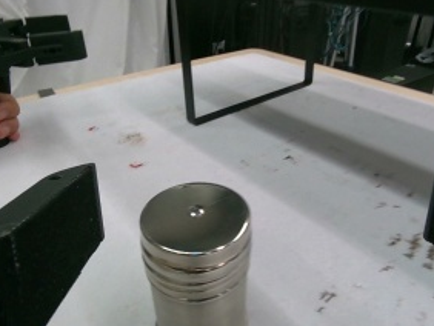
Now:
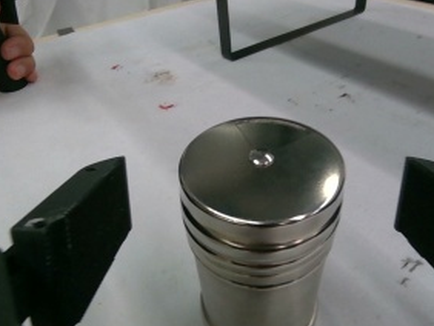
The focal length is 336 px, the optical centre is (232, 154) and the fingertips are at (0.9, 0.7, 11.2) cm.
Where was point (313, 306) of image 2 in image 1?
out of view
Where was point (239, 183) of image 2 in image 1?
[180, 228]
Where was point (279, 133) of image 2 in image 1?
[210, 194]
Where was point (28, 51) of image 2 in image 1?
[14, 114]
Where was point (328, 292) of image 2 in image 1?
[260, 320]
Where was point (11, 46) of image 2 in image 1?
out of view
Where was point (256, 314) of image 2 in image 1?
[192, 325]
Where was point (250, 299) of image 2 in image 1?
[187, 312]
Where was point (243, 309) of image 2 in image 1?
[183, 321]
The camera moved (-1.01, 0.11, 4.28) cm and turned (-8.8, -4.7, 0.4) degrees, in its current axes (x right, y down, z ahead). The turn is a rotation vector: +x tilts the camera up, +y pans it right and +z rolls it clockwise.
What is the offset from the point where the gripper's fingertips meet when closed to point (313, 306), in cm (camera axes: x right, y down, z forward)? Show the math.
Match in image 1: out of view, so can't triangulate
Depth by eye ≈ 11.6 cm
Right of the camera = (x - centre x) · depth / focal length = (313 - 232) · 11.6 / 336 = 2.8 cm
Down from the camera = (y - centre y) · depth / focal length = (306 - 154) · 11.6 / 336 = 5.2 cm
From the fingertips = (right, down, depth) - fingertips = (2.8, 5.2, 11.6) - (0.9, 0.7, 11.2) = (1.9, 4.5, 0.4) cm
Between the fingers? no
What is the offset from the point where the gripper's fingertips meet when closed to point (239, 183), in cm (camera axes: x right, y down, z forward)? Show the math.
Match in image 1: (180, 228)
Lens distortion: small
With the camera's turn undone = (180, 228) rotated by (8.8, 4.7, -0.4) degrees = (209, 175)
Shift in x = 209 - 239 = -30 px
Pixels from centre = 209 - 232 = -23 px
Depth = (focal length · move right - pixels from centre · move ahead) / shift = (336 · (-1.01) - (-23) · 4.28) / (-30) = (-339.36 - (-98.44)) / (-30) = -240.92 / (-30) = 8.0 cm
Right of the camera = (x - centre x) · depth / focal length = (239 - 232) · 8.0 / 336 = 0.2 cm
Down from the camera = (y - centre y) · depth / focal length = (183 - 154) · 8.0 / 336 = 0.7 cm
From the fingertips = (right, down, depth) - fingertips = (0.2, 0.7, 8.0) - (0.9, 0.7, 11.2) = (-0.7, 0.0, -3.2) cm
Between the fingers? maybe
